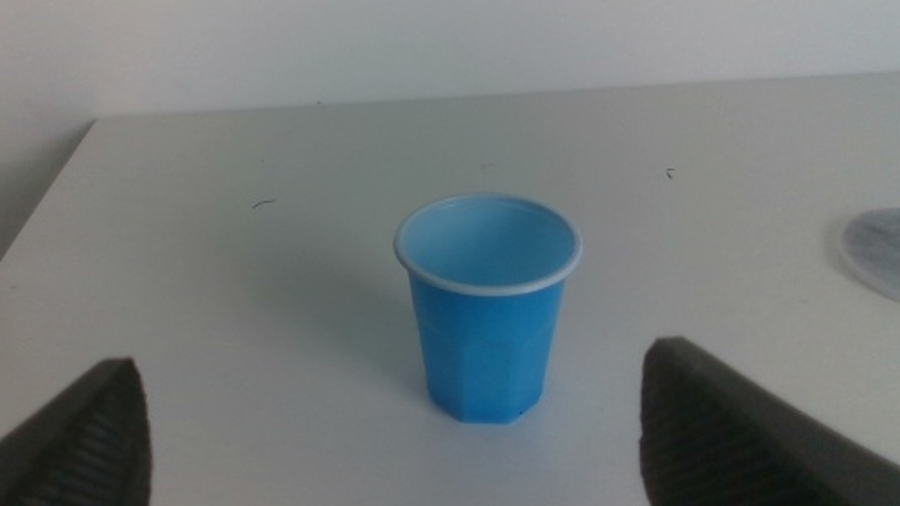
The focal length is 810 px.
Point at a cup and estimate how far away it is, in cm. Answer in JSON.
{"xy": [488, 316], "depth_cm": 30.1}
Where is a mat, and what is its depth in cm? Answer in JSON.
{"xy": [897, 257], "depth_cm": 42.1}
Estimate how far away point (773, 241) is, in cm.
45.0
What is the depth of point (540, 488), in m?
0.311
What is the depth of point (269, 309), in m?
0.421
